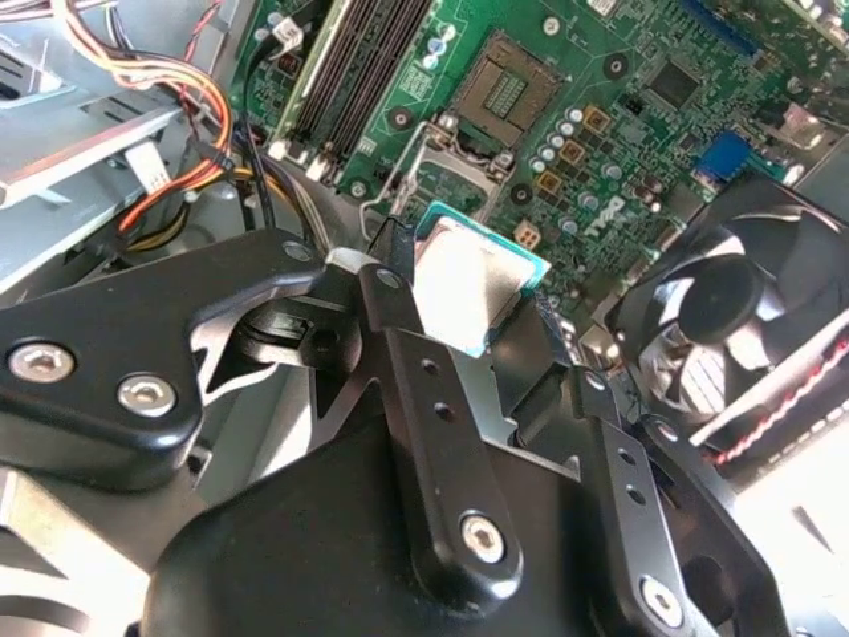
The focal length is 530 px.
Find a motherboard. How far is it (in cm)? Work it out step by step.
Pixel: (579, 125)
Opposite edges: (292, 162), (785, 162)
Span in the image = 785 - 292 = 493 px
True span ≈ 23.7 cm
Depth = focal length * true span / span in the image = 530 * 23.7 / 493 = 25.5 cm
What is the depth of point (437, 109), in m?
0.262
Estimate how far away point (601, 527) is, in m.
0.077
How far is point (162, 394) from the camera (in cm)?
6.6
